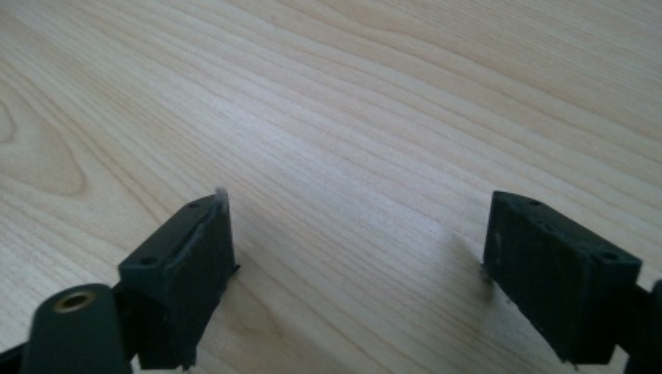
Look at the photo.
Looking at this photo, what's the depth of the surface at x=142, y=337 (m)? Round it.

Approximately 0.06m

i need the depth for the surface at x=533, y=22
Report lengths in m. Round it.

Approximately 0.17m

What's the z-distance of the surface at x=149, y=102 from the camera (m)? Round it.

Approximately 0.14m

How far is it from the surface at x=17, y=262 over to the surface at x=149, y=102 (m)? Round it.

Approximately 0.07m

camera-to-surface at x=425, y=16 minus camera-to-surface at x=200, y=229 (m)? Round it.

Approximately 0.09m

